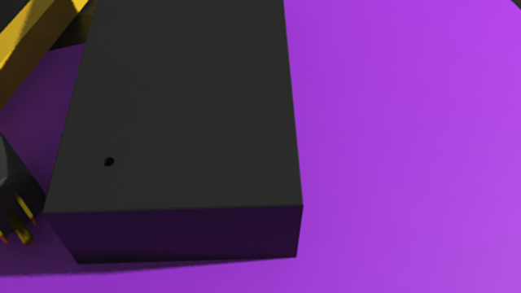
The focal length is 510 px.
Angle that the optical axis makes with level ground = 53°
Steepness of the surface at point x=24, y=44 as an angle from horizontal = 90°
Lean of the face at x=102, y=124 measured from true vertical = 90°
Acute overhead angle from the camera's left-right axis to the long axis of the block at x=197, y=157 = 88°
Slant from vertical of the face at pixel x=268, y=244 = 0°
